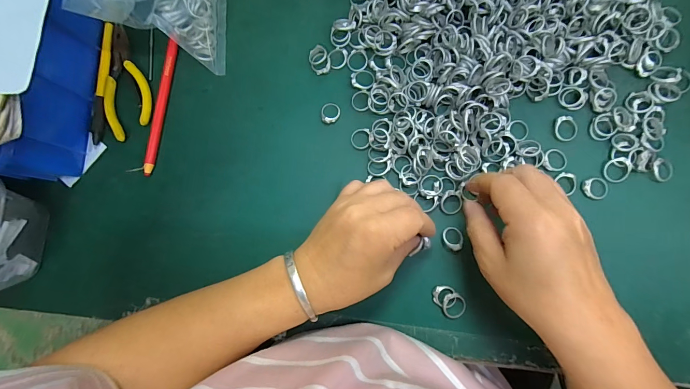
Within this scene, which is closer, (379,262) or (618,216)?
(379,262)

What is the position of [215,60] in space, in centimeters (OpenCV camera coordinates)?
(-13.2, -13.7, 32.9)

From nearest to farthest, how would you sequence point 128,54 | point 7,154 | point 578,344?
point 578,344 < point 7,154 < point 128,54

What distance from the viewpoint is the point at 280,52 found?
0.331 m

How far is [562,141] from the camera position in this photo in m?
0.299

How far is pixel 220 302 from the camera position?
23.2 cm

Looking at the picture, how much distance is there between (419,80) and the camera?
0.303 metres

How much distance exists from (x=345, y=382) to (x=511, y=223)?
0.147m

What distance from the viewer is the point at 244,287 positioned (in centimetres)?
23.7

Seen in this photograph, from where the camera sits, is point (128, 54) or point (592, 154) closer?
point (592, 154)

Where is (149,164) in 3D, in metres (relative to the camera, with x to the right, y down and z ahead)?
(-0.192, -0.030, 0.317)

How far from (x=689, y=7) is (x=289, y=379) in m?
0.481

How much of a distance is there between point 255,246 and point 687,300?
15.12 inches

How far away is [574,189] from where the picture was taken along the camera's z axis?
0.291 meters

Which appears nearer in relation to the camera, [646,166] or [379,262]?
[379,262]

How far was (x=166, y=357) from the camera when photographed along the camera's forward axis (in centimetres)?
21.9

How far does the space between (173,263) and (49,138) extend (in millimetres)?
164

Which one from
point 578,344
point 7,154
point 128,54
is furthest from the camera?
point 128,54

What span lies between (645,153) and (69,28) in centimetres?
53.6

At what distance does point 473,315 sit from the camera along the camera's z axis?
0.931 feet

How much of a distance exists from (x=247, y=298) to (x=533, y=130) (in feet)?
0.956

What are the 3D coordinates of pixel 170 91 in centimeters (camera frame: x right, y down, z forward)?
(-17.9, -10.6, 33.0)

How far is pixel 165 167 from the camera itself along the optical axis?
0.324 meters
